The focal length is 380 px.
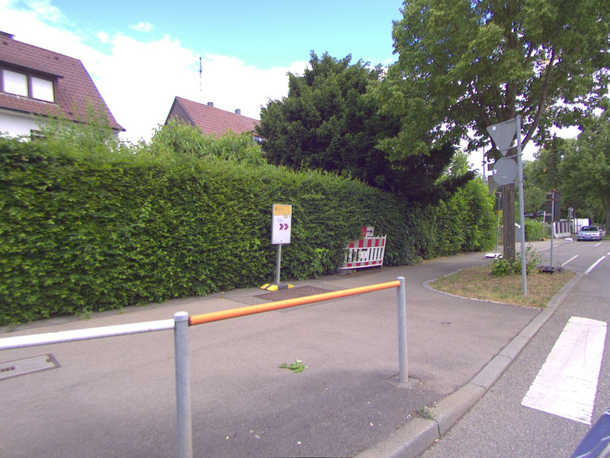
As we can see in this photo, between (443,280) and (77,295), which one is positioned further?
(443,280)

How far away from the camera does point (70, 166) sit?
19.5ft

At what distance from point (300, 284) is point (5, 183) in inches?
221

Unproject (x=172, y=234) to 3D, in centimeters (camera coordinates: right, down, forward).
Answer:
(-238, 9, 687)

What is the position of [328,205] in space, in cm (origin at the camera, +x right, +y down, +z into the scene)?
(62, -59, 994)

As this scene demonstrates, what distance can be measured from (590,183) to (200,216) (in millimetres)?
43051

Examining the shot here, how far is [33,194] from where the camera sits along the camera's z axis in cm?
555

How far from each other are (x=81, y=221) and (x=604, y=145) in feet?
149

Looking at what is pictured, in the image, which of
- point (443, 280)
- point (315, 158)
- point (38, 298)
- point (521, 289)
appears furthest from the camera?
point (315, 158)

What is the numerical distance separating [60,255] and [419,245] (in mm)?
12278

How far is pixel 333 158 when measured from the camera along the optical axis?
1379cm

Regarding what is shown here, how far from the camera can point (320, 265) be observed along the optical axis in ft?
33.0

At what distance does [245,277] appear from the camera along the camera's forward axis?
836cm

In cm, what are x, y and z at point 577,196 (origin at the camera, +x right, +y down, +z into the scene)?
(3282, -372, 4477)

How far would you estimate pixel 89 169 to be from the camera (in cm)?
611

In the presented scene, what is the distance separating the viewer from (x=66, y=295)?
5907mm

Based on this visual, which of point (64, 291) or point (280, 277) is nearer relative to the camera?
point (64, 291)

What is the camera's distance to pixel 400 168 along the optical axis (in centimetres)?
1262

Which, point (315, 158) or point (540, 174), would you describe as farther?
point (540, 174)

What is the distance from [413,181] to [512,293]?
19.7 ft

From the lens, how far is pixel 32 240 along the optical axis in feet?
18.1

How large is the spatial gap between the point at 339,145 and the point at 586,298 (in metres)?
7.88

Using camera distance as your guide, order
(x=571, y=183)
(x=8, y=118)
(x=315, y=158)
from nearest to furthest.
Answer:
(x=315, y=158), (x=8, y=118), (x=571, y=183)
